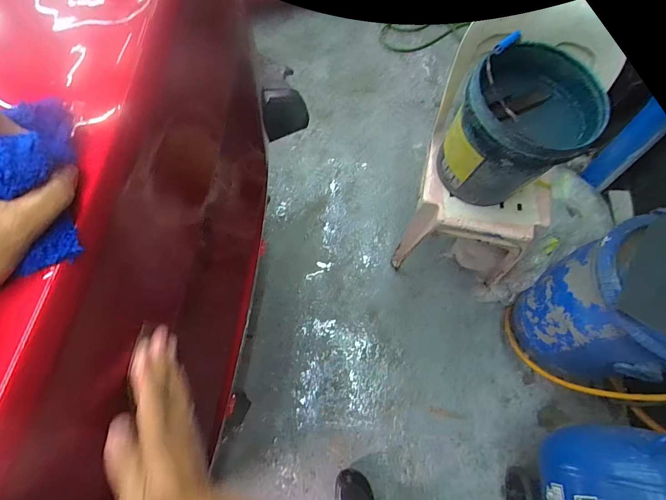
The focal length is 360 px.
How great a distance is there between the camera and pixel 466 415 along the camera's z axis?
3.933ft

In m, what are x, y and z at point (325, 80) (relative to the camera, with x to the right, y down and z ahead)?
(-0.044, -0.924, 1.942)

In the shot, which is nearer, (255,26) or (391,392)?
(391,392)

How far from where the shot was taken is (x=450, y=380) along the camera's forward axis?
131.8 centimetres

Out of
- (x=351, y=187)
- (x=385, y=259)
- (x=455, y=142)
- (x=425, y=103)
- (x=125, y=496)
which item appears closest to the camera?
(x=125, y=496)

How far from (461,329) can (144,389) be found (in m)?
1.274

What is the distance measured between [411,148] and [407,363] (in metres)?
1.022

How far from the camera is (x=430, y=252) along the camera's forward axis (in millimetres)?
1453

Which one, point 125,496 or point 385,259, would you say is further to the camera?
point 385,259

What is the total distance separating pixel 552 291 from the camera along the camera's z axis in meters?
1.119

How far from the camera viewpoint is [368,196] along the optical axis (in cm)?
161.1

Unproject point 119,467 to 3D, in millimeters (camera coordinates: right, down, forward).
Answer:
(-174, 178, 290)

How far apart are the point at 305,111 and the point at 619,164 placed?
141.4 centimetres

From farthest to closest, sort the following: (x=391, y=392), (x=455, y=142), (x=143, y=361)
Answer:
1. (x=391, y=392)
2. (x=455, y=142)
3. (x=143, y=361)

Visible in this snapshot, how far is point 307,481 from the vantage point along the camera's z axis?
3.799 feet

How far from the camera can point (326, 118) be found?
182.2cm

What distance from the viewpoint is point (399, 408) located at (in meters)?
1.245

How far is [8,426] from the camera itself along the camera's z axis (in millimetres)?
237

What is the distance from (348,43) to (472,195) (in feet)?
4.751

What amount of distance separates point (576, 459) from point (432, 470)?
1.513 ft

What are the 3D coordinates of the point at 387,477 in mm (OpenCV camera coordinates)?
(180, 749, 1169)

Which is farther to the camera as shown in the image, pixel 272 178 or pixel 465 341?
pixel 272 178

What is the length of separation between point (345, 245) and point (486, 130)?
0.773 metres
